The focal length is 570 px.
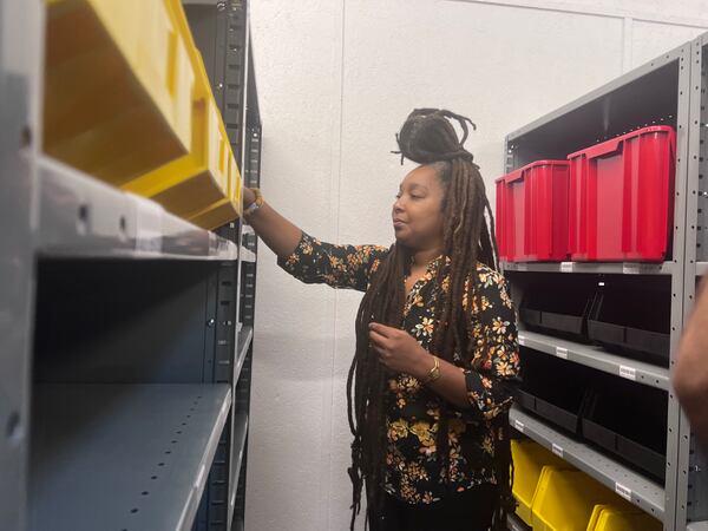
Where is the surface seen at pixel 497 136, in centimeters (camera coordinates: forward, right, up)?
(254, 64, 58)

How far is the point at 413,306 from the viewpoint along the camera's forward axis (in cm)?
148

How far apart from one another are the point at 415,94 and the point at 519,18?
0.60 m

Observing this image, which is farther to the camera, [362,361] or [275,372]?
[275,372]

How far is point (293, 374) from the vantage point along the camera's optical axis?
2363mm

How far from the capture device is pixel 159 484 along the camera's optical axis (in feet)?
2.24

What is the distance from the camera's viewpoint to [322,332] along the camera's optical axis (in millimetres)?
2381

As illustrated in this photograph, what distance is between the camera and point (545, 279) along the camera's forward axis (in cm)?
237

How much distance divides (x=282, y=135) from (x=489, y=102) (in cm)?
93

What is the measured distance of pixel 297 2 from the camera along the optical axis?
94.0 inches

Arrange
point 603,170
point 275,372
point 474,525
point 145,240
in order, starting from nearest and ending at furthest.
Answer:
point 145,240 < point 474,525 < point 603,170 < point 275,372

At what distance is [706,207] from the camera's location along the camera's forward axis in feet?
4.49

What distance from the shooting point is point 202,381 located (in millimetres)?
1145

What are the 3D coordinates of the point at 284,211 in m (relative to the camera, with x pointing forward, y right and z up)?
(2.38, -0.29, 0.23)

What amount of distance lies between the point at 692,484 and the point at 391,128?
1.69 m

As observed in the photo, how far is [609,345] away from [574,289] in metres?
0.52

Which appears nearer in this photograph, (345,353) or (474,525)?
(474,525)

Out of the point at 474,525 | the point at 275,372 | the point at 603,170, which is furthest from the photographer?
the point at 275,372

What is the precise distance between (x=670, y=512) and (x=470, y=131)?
5.49 feet

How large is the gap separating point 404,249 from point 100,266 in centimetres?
87

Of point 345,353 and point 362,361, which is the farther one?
point 345,353

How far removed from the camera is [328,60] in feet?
7.91

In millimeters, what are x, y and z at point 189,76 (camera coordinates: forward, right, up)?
(485, -141, 162)
